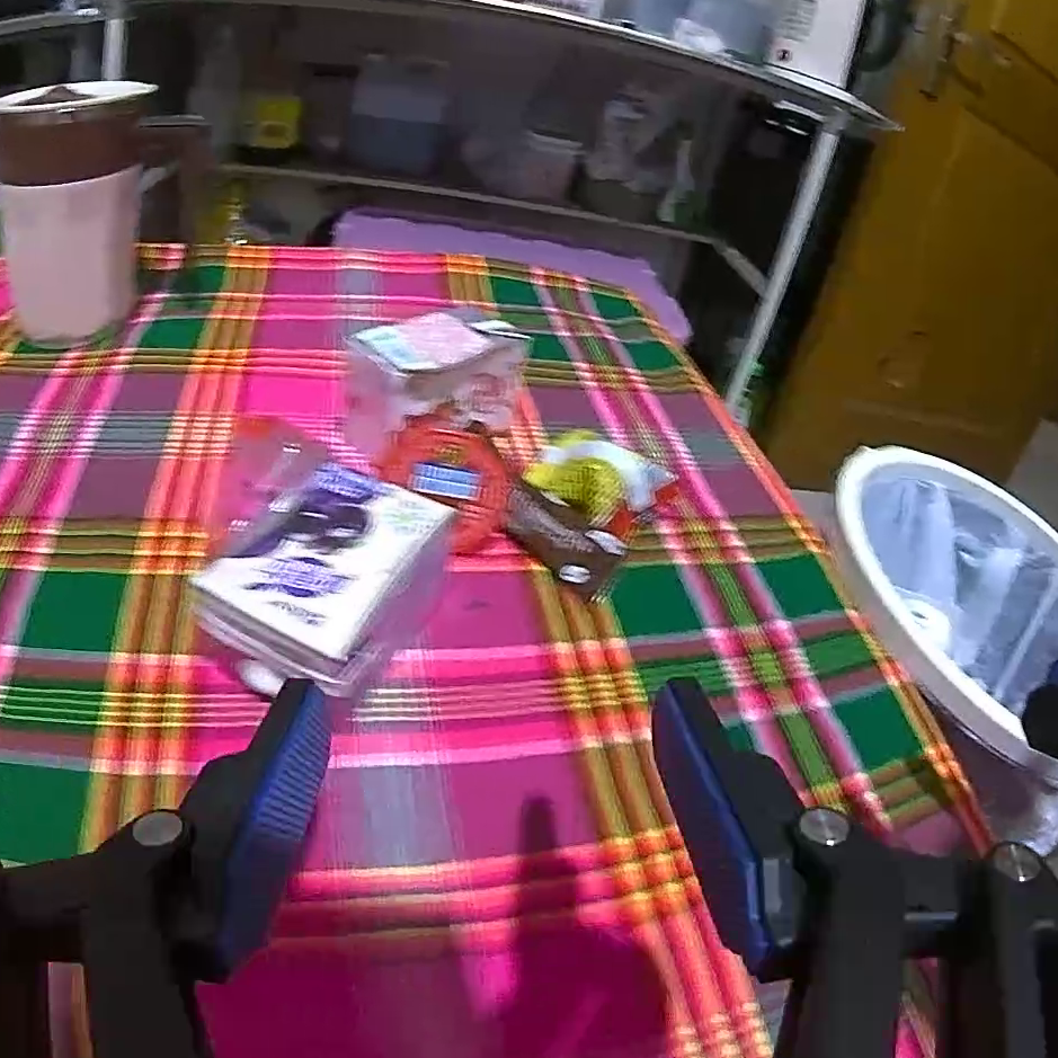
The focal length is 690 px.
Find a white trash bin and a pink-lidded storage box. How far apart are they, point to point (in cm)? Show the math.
White trash bin: pixel (976, 595), depth ≈ 40.4 cm
Pink-lidded storage box: pixel (456, 361), depth ≈ 27.4 cm
Difference across the image ≈ 37.6 cm
Depth difference = 40.4 - 27.4 = 13.0 cm
Distance = √(difference across the image² + depth difference²) = √(37.6² + 13.0²) = 39.8 cm
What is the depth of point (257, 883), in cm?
7.6
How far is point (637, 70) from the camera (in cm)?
93.7
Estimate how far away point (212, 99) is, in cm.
95.0
